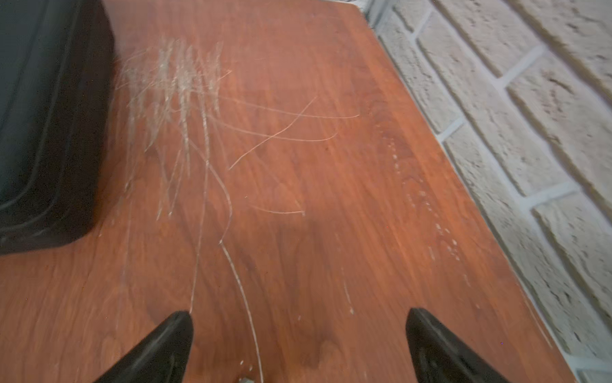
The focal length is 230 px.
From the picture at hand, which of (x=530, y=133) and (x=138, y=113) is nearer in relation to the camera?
(x=138, y=113)

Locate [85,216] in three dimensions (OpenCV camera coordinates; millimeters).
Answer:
(-134, 14, 137)

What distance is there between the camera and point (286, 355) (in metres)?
0.142

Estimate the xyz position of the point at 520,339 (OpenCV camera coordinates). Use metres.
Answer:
(0.188, 0.120, 0.204)

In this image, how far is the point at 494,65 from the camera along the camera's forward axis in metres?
0.264

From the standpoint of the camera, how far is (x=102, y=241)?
0.139 metres

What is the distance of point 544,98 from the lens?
23.0cm

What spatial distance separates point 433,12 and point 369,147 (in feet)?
0.739

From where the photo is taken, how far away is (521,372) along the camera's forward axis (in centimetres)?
18.8

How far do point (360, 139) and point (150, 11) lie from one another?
259mm

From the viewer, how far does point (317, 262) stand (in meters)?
0.176

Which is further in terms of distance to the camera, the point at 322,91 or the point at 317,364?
the point at 322,91

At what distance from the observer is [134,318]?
0.421 ft

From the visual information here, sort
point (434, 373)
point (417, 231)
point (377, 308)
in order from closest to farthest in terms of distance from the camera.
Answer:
1. point (434, 373)
2. point (377, 308)
3. point (417, 231)

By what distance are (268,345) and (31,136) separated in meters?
0.163

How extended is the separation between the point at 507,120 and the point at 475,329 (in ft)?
0.680

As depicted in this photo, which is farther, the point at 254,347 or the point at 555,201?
the point at 555,201

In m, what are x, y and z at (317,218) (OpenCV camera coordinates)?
(0.010, 0.021, 0.193)

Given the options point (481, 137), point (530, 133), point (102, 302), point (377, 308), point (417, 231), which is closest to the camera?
point (102, 302)

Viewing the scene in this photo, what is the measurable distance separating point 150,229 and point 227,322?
7.6cm

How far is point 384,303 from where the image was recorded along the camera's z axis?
0.582ft

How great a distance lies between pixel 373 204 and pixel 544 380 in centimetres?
19.0

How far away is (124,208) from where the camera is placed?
0.151 meters
